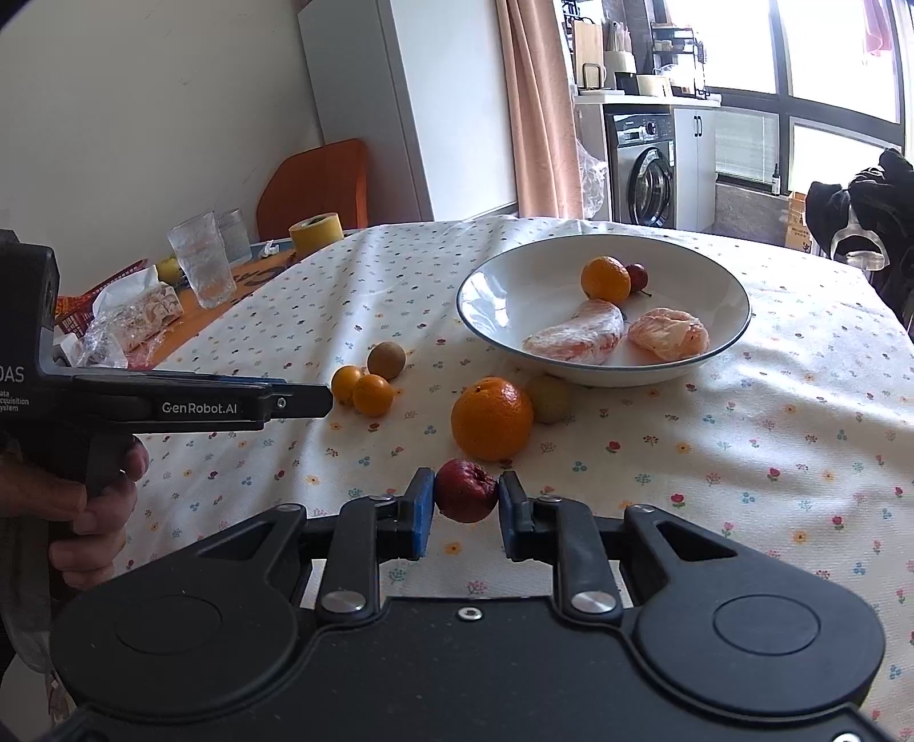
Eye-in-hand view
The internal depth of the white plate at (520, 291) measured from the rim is 32mm.
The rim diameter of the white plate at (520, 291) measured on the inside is 196mm.
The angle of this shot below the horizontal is 35 degrees.
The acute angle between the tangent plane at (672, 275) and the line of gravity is 52 degrees.
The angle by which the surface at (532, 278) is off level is 39 degrees.
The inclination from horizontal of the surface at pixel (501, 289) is 42 degrees.
